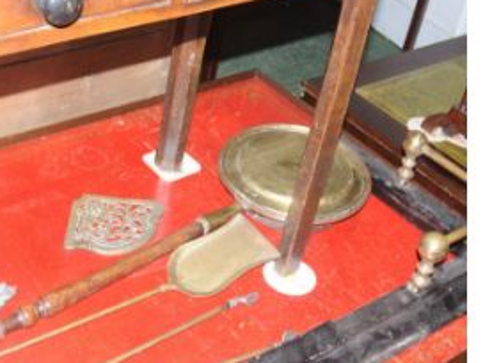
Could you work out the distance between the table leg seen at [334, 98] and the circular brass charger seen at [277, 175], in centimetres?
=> 40.1 cm
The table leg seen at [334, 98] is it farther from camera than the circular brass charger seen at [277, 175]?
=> no
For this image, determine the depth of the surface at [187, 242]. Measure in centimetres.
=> 234.2 cm
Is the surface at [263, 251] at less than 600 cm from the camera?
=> yes
